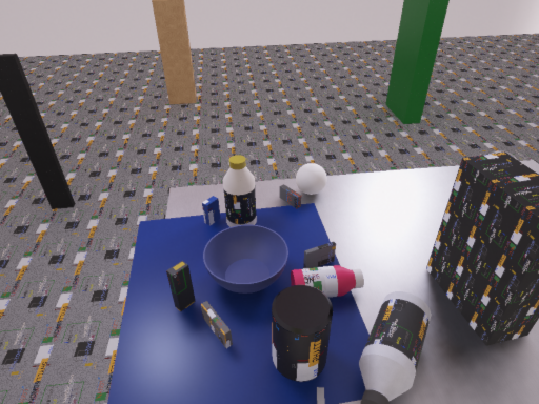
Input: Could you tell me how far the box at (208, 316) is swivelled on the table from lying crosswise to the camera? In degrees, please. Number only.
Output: 53
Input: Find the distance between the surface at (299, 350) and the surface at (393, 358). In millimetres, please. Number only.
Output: 111
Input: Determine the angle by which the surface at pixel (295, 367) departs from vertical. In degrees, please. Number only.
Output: 0
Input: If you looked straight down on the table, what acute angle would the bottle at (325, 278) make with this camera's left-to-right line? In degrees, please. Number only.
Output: 7
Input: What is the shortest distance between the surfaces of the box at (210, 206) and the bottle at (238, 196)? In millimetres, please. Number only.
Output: 14
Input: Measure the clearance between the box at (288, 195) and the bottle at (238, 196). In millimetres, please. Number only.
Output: 79
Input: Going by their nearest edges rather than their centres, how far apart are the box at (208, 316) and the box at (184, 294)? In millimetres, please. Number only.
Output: 34
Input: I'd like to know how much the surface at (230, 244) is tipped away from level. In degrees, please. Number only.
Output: 60
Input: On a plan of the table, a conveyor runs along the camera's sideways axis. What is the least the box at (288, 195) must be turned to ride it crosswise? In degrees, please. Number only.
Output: 39
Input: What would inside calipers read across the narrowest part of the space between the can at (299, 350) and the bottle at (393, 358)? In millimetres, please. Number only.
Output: 41
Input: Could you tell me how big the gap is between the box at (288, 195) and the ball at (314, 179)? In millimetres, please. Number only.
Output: 22
